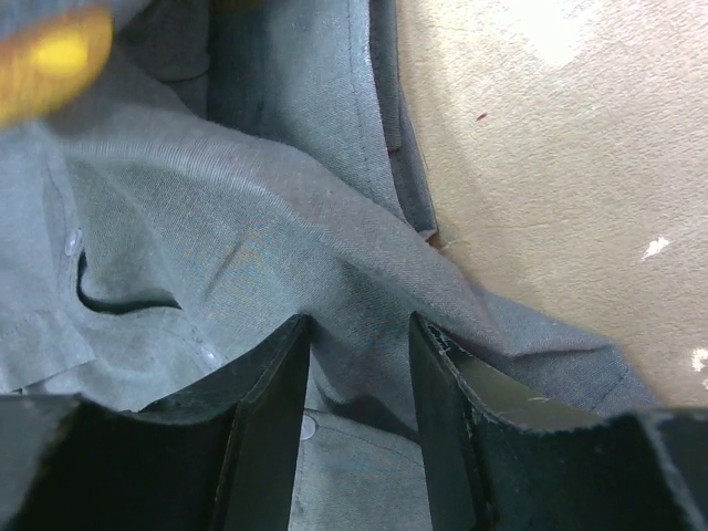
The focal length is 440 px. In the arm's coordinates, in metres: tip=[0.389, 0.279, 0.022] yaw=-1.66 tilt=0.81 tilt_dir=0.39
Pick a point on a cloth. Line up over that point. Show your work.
Cloth: at (168, 232)
Where the gripper would land: (358, 324)
Gap right in the image ≈ -0.059 m
Gap up in the image ≈ 0.032 m
Image right, in the arm's axes = (cos(yaw), sin(yaw)) = (cos(-1.66), sin(-1.66)) = (-0.089, -0.996)
Image up, in the arm's axes = (-sin(yaw), cos(yaw)) = (0.996, -0.089)
Move = gap right · image right + gap up · image up = -0.059 · (-0.089, -0.996) + 0.032 · (0.996, -0.089) = (0.037, 0.056) m
New position = tip + move = (0.389, 0.279) + (0.037, 0.056) = (0.426, 0.335) m
Length of the move = √(0.037² + 0.056²) = 0.067 m
Lined up to begin with (within 0.02 m)? 0.067 ≥ 0.02, so no
